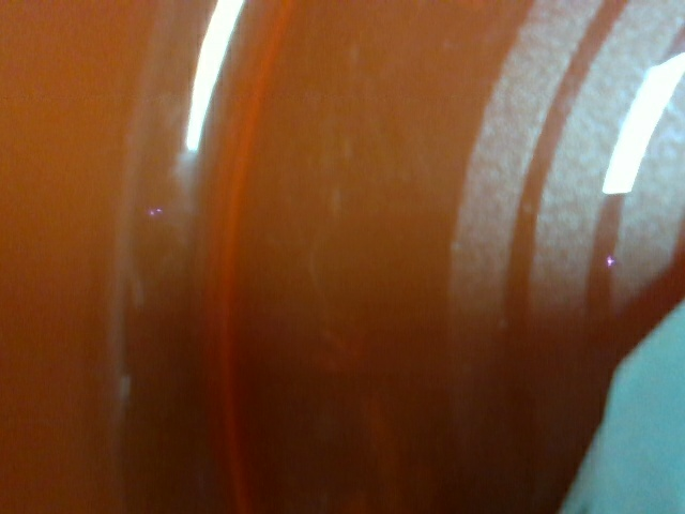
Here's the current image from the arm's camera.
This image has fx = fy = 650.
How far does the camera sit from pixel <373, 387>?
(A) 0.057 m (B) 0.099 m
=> (A)
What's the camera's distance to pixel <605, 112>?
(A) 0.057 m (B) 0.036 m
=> (A)
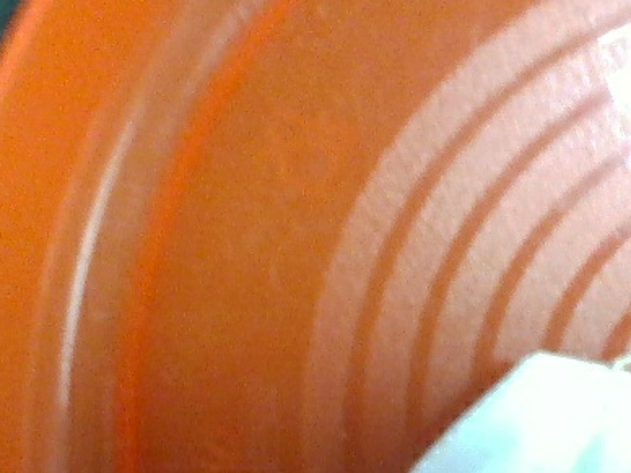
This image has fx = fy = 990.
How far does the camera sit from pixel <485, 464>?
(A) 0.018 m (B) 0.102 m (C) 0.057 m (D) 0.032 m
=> (B)
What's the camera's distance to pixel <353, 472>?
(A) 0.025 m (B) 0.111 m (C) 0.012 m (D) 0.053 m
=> (B)
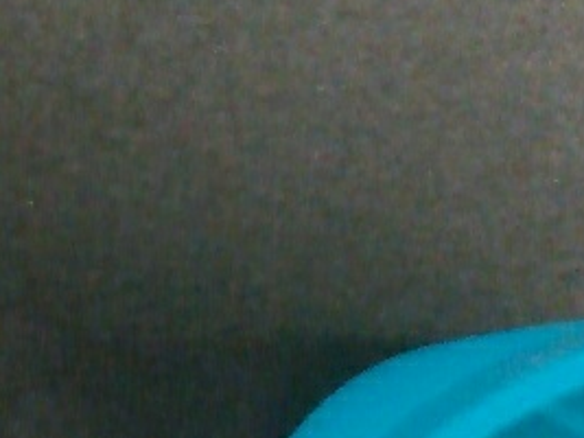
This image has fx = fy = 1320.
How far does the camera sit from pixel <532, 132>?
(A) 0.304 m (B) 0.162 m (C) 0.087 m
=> (B)
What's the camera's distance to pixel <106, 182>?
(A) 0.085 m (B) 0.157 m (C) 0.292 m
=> (B)
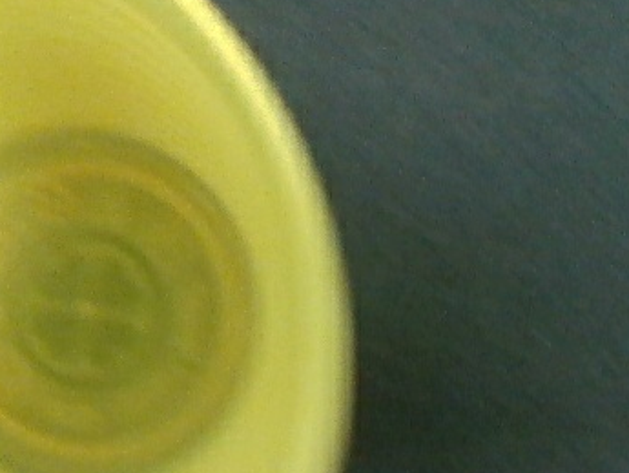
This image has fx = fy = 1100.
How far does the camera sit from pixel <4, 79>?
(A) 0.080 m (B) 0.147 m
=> (B)
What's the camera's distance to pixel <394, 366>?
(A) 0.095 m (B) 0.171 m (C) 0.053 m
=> (B)
